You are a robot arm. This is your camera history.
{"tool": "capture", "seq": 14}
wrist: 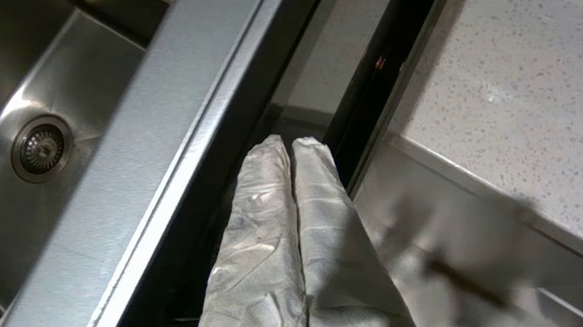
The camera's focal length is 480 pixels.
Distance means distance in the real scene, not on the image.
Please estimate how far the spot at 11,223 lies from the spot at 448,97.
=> Just about 706 mm.
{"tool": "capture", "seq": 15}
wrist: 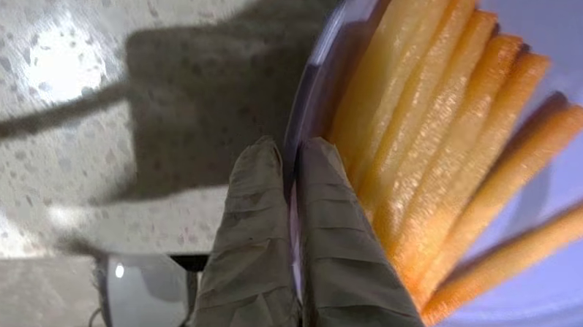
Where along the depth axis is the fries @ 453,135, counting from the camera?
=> Around 153 mm.
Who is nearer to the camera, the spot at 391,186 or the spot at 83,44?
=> Should be the spot at 83,44.
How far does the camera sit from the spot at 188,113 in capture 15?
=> Roughly 137 mm.
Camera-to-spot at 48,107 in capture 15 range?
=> About 127 mm.
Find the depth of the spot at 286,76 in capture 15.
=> Somewhere near 140 mm.
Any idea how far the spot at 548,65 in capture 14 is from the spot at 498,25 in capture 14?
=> 52 mm or so.
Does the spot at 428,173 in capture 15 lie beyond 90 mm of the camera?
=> yes
